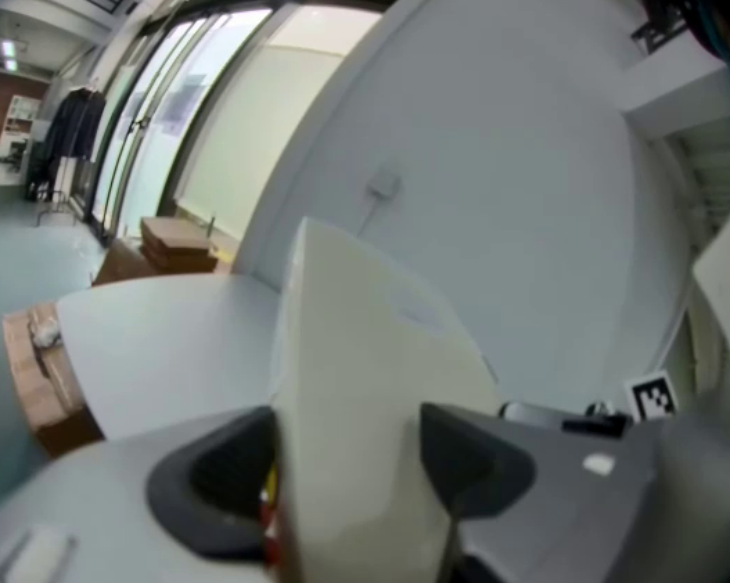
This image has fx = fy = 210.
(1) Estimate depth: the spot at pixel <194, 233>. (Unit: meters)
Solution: Somewhere near 0.616 meters.
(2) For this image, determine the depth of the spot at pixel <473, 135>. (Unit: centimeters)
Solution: Its depth is about 58.1 centimeters.
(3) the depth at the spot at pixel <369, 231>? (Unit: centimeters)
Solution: I'd say 66.8 centimeters.
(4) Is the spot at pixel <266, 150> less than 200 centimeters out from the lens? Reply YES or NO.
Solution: YES.
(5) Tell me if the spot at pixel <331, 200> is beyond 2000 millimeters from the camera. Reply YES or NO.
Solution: NO.
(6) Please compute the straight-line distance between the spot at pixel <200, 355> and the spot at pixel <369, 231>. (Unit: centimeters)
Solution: About 57.0 centimeters, straight-line.
